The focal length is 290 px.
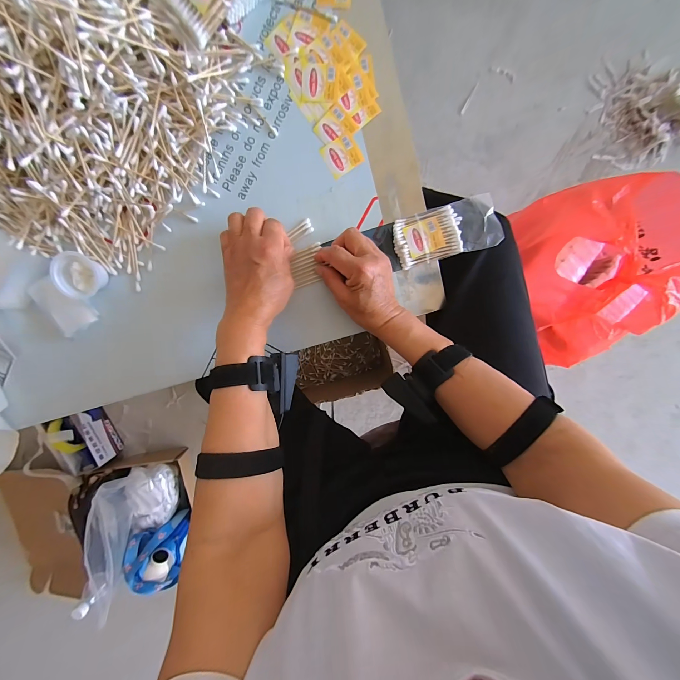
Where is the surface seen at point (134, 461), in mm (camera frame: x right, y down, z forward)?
(-597, 355, 832)

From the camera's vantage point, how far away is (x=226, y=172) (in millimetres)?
348

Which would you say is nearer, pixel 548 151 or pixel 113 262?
pixel 113 262

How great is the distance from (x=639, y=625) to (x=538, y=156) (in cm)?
99.1

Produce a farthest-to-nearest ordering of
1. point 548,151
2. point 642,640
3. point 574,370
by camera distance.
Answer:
point 574,370, point 548,151, point 642,640

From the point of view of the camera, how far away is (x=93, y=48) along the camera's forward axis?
267mm

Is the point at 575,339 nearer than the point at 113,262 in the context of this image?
No

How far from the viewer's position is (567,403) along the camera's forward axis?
2.876 feet

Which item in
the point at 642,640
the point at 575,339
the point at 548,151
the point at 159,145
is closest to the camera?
the point at 642,640

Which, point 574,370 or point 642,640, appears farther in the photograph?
point 574,370

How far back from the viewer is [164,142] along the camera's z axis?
0.325 metres

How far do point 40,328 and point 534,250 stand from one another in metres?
0.799

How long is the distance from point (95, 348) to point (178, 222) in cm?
19.7

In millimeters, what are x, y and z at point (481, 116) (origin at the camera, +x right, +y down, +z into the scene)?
(375, -592, 757)

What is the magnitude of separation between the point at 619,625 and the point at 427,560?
0.085 metres

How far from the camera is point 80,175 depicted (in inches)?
12.44

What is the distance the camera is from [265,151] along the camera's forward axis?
1.141 feet

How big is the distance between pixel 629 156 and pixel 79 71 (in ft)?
3.885

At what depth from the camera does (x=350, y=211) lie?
36.0 centimetres

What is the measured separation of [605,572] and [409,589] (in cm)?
9.8

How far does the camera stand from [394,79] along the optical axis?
0.338 m

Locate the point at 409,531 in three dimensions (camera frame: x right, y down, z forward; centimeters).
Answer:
(4.8, 13.1, 19.6)

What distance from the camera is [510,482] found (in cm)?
27.8
